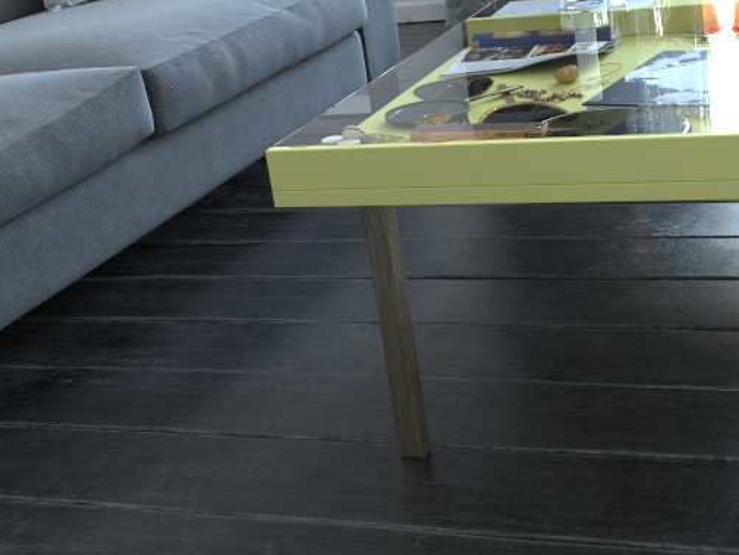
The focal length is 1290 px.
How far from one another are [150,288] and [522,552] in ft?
3.55

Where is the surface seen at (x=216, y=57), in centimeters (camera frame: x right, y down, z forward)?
(-28, -41, 239)

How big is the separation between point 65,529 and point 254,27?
1.28m

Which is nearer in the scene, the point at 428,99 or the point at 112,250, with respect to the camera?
the point at 112,250

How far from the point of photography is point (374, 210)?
1436 mm

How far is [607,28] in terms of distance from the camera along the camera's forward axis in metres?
8.00

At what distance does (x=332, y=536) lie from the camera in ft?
4.64

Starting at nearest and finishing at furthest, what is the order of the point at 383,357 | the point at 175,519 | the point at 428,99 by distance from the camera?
the point at 175,519 < the point at 383,357 < the point at 428,99

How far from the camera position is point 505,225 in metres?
2.26

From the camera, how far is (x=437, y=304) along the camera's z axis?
1.98 metres

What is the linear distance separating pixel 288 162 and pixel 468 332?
56cm

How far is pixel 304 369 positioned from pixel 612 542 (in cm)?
63

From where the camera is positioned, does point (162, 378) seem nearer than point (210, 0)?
Yes

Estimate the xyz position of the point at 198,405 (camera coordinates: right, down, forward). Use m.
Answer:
(-0.23, 0.17, 1.77)

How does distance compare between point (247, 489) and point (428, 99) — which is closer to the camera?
point (247, 489)

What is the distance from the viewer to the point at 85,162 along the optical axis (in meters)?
2.04

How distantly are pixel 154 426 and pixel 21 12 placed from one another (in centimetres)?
161

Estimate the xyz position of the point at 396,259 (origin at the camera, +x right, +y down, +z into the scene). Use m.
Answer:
(0.03, -0.02, 1.46)

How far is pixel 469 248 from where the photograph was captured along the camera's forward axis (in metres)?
2.17

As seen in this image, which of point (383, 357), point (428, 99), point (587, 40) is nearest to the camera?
point (383, 357)

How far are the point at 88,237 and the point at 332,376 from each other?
55 cm

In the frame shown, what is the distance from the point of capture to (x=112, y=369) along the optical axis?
193 centimetres

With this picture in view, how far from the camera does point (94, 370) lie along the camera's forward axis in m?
1.94
